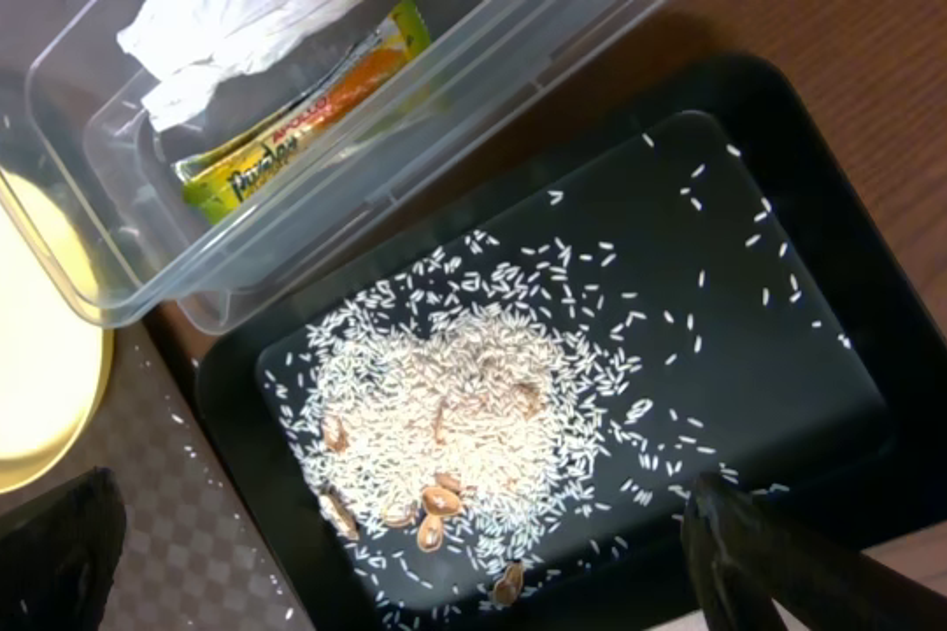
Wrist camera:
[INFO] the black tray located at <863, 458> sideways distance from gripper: Right: 19.3 centimetres.
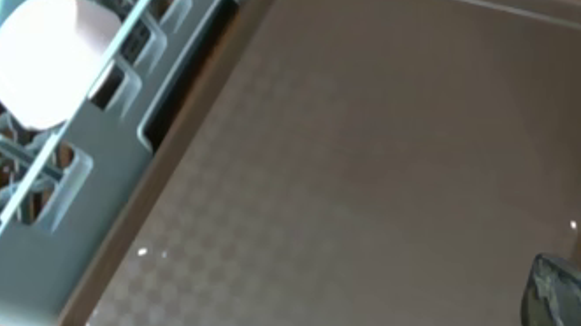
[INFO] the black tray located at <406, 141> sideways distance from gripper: Right: 11.9 centimetres.
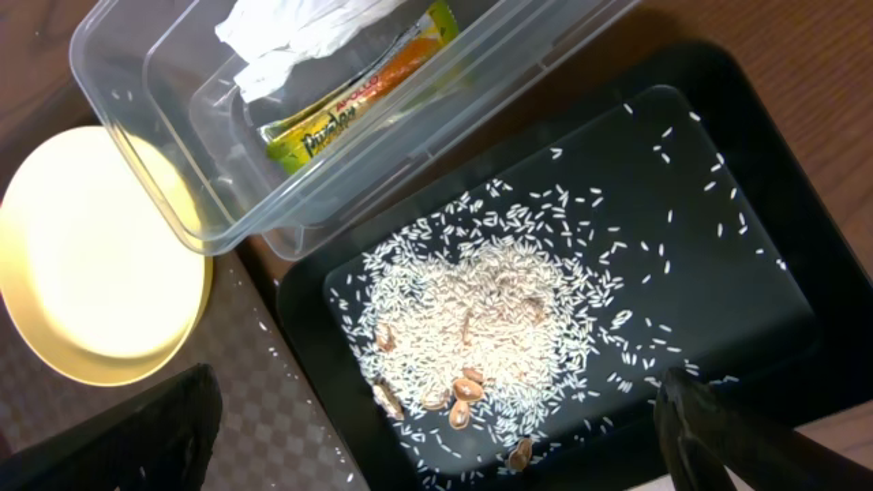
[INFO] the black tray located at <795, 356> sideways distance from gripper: Right: 19.3 centimetres.
